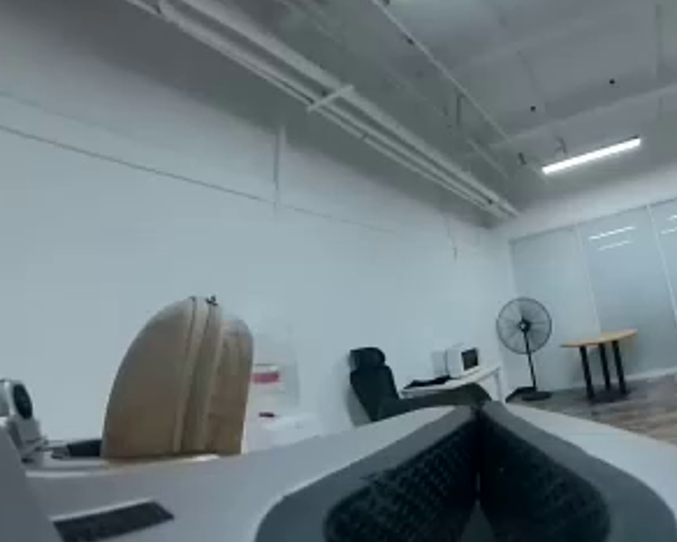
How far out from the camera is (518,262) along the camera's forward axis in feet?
17.82

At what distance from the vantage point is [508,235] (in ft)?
18.44

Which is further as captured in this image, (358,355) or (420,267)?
(420,267)

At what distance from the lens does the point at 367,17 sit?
282.4 centimetres

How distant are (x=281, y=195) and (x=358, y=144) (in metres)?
1.21

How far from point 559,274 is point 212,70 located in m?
5.31

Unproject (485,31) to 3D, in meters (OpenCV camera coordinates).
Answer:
(1.335, -2.467, 2.899)

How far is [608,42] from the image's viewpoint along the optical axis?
2.69 meters

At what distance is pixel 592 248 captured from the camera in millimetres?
4526

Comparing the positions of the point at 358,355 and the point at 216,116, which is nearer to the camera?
the point at 216,116

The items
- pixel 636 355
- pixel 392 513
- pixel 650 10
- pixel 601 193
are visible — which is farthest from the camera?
pixel 601 193

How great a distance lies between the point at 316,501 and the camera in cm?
7.3

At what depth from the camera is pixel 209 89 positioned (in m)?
2.34

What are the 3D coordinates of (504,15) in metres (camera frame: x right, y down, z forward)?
(1.439, -2.530, 2.657)

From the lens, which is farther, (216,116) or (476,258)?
(476,258)

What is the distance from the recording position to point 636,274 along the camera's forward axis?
3982 mm

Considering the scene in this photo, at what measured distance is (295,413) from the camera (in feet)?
7.07

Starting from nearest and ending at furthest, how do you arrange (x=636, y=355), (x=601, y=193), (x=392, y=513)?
(x=392, y=513) < (x=636, y=355) < (x=601, y=193)

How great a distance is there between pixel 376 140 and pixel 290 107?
30.46 inches

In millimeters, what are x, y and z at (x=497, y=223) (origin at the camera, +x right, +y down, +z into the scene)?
(2783, -830, 5830)

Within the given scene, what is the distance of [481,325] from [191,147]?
13.707 feet

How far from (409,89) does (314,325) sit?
97.60 inches

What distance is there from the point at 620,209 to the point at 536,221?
4.720ft
